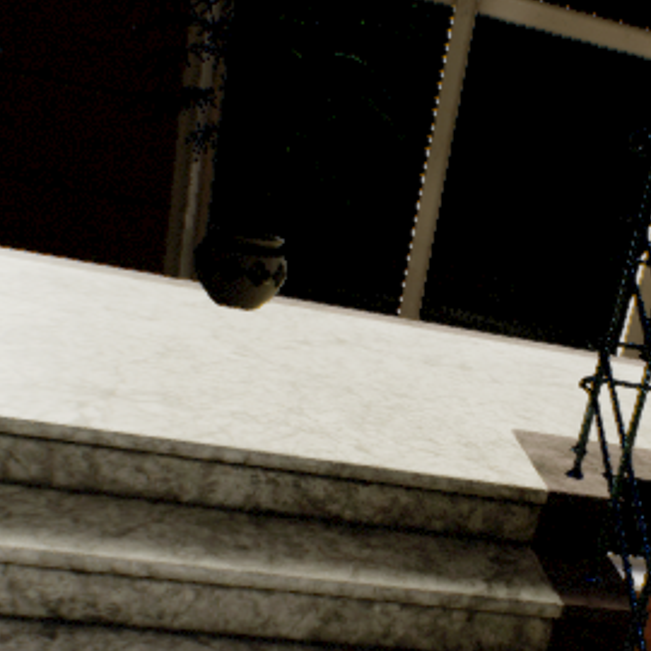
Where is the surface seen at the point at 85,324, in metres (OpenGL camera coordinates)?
(-0.83, -0.02, -3.01)

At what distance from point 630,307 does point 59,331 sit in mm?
3163

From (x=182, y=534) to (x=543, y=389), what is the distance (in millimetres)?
1832

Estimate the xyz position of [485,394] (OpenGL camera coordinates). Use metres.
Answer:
(0.64, -0.28, -2.93)

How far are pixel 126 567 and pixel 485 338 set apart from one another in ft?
9.22

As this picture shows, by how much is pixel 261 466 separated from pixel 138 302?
175 centimetres

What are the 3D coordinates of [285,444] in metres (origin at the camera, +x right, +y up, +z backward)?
(-0.09, -0.32, -2.05)

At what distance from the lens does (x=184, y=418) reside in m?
2.14

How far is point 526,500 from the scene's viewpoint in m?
1.98

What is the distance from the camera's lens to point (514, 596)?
174cm

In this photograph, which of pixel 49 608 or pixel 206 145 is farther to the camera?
pixel 206 145

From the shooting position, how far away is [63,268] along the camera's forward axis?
4056 mm

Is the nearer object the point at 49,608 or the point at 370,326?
the point at 49,608

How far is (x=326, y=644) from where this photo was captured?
5.80 ft

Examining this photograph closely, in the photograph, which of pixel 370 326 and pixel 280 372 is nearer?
pixel 280 372

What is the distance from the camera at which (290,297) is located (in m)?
4.53

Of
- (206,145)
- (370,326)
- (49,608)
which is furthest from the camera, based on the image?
(206,145)

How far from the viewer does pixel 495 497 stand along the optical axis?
1.99 meters

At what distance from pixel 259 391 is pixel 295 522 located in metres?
0.59

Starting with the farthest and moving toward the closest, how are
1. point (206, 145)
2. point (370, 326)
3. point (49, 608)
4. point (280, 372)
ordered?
point (206, 145)
point (370, 326)
point (280, 372)
point (49, 608)

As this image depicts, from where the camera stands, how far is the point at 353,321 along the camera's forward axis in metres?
3.98

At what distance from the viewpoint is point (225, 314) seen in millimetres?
3615

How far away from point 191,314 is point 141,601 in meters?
1.85
